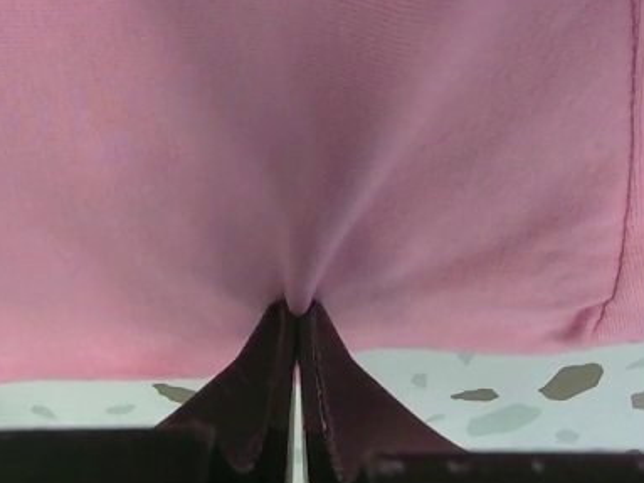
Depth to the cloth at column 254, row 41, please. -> 0.097m
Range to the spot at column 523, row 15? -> 0.098m
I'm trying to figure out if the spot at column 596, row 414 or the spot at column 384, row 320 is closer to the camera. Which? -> The spot at column 384, row 320
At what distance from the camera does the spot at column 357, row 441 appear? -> 0.074m
